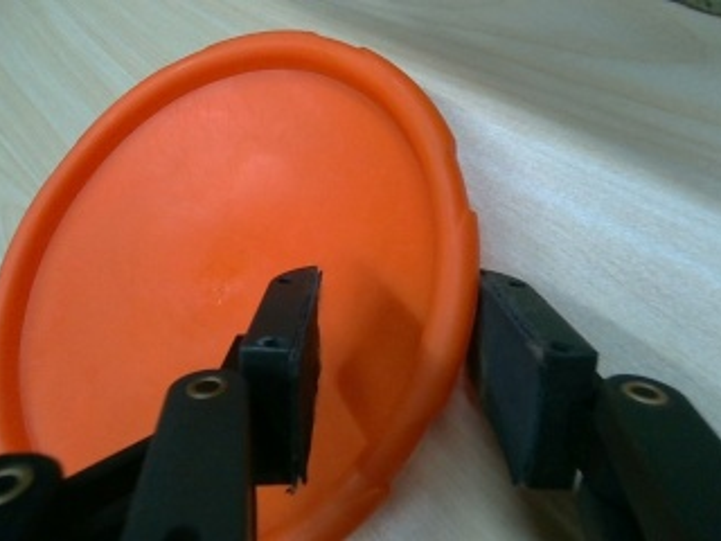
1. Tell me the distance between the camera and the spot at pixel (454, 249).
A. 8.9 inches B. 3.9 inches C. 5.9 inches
B.
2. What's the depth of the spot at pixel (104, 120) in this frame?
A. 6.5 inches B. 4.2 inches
A.
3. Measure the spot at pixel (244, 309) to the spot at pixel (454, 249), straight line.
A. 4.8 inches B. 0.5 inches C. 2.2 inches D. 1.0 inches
C.
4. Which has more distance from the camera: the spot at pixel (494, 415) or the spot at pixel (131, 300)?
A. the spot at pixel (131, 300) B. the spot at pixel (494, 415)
A.
